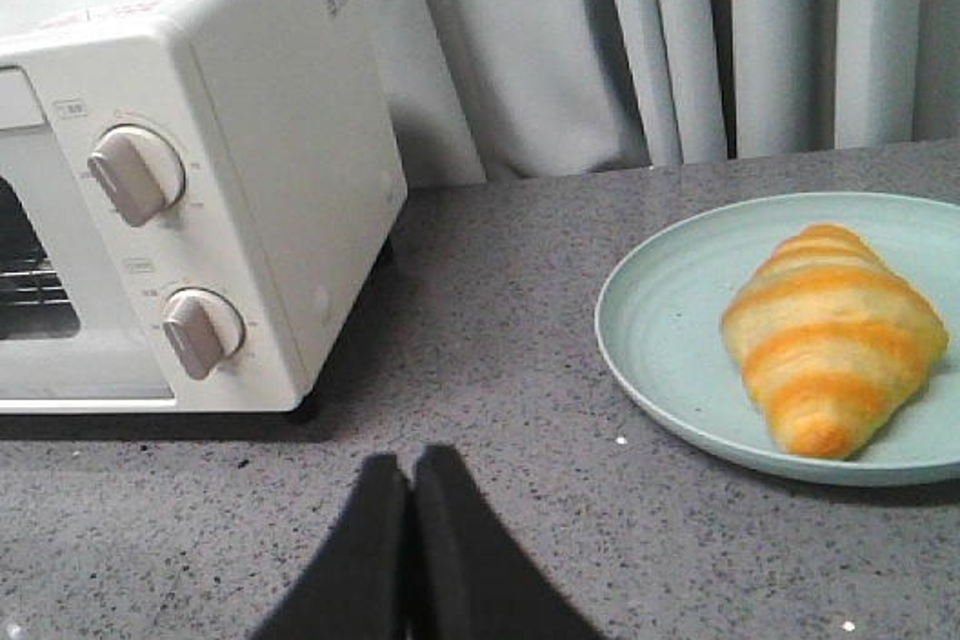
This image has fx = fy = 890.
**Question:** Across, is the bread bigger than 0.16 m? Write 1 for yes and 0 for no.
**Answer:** 0

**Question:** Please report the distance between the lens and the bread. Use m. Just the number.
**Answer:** 0.343

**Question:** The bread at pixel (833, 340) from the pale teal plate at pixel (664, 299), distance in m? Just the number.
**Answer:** 0.113

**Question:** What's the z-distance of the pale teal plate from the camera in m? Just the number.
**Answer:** 0.450

